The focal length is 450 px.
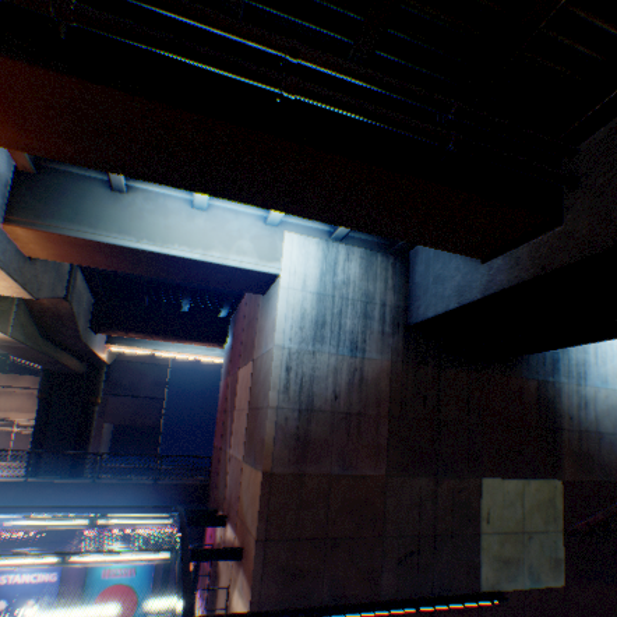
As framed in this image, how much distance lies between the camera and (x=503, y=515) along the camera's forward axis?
11777mm

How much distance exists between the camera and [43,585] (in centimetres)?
1824

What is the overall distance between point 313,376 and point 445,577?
20.9 feet

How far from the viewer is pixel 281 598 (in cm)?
975

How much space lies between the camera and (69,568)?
18726 millimetres

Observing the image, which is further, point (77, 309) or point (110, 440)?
point (110, 440)

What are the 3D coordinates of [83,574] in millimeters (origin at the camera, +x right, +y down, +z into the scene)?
(-9386, 11230, 18808)

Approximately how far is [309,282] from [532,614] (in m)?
11.2

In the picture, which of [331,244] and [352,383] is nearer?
[352,383]

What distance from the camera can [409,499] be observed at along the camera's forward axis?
438 inches

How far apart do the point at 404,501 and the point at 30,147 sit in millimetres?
10580

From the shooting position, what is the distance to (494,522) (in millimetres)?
11652

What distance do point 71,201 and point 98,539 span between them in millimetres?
15468

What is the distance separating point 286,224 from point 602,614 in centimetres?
1475

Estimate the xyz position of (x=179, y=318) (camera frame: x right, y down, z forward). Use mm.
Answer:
(-5941, 595, 21640)

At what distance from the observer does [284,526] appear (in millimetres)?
10124

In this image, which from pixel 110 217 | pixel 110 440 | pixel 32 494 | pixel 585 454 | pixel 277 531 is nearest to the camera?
pixel 277 531

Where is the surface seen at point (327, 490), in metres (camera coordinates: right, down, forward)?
(0.49, 4.49, 10.59)

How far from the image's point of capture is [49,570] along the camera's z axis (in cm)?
1842

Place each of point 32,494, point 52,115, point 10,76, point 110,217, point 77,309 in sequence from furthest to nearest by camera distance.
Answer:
point 32,494 > point 77,309 > point 110,217 > point 52,115 > point 10,76

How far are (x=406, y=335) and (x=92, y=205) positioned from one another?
8229 mm

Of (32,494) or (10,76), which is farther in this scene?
(32,494)

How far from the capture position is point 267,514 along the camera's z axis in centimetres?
1010
